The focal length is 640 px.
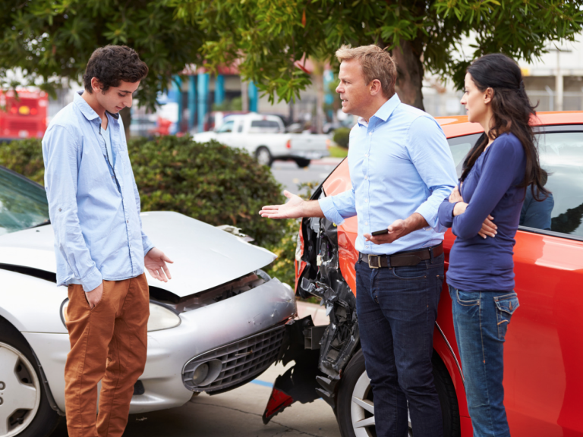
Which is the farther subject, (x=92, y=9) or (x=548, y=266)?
(x=92, y=9)

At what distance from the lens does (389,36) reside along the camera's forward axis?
4.65 metres

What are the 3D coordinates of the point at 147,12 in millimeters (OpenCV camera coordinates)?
(-1526, -2187, 6805)

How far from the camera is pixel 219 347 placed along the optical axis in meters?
3.13

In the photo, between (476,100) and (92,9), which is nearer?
(476,100)

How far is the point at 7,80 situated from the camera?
8633 millimetres

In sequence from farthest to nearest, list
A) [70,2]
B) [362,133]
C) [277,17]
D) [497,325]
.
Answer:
[70,2] → [277,17] → [362,133] → [497,325]

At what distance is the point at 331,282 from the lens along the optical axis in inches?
126

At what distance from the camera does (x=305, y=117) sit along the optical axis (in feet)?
161

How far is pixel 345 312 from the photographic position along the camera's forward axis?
312 cm

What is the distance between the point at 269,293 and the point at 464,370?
55.9 inches

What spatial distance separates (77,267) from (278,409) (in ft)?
4.55

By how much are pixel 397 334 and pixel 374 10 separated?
2734mm

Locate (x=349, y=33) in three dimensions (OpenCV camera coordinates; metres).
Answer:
(0.41, -1.30, 4.49)

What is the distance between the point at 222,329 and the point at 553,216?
161 centimetres

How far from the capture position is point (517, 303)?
2316 mm

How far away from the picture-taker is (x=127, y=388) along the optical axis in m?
2.86

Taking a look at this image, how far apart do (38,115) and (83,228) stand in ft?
90.7

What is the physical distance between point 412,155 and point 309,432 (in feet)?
5.86

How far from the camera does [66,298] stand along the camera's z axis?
305cm

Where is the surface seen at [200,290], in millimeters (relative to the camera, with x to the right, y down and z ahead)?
(-456, 361, 3195)

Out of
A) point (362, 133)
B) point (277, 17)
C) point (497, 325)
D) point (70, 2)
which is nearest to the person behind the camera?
point (497, 325)

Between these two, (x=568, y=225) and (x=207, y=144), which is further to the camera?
(x=207, y=144)
